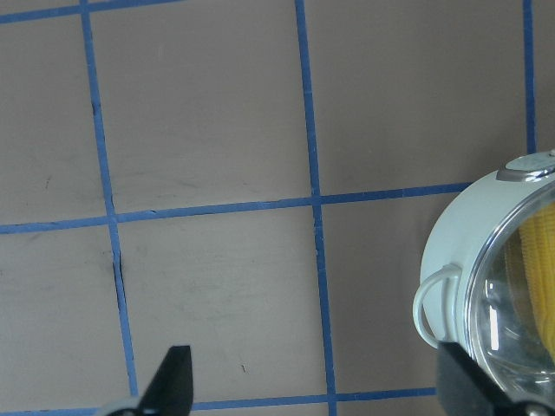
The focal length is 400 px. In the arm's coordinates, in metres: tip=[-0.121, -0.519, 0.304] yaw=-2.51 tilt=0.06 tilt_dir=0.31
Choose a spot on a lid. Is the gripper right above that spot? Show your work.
Lid: pixel (509, 318)
Going straight down, the gripper lands at: (305, 236)
Gap right in the picture ≈ 0.210 m
Gap up in the picture ≈ -0.081 m
Picture right, in the arm's axes = (cos(yaw), sin(yaw)) = (cos(-2.51), sin(-2.51)) = (-0.807, -0.590)
Picture up, in the arm's axes = (-sin(yaw), cos(yaw)) = (0.590, -0.807)
Move = gap right × picture right + gap up × picture up = 0.210 × (-0.807, -0.590) + (-0.081) × (0.590, -0.807) = (-0.217, -0.059) m
Goal = tip + move = (-0.121, -0.519) + (-0.217, -0.059) = (-0.338, -0.578) m
Length of the move = √((-0.217)² + (-0.059)²) = 0.225 m
Lined up (within 0.02 m)? 0.225 ≥ 0.02, so no
